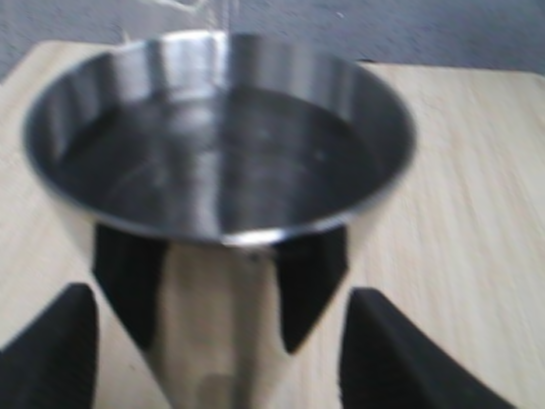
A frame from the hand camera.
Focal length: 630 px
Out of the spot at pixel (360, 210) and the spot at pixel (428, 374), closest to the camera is the spot at pixel (360, 210).
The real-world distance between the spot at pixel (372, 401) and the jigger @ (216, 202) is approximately 4.0cm.
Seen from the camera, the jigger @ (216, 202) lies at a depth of 9.1cm.
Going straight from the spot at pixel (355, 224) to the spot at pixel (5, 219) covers 19.8cm.
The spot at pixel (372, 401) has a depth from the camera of 10.3cm.
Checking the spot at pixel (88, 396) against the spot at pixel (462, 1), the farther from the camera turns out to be the spot at pixel (462, 1).
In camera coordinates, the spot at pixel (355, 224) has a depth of 6.7cm.
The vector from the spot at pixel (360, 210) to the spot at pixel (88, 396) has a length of 6.6cm.
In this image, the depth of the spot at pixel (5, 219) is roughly 23.2cm.
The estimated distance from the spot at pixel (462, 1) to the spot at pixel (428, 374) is 44.2cm.
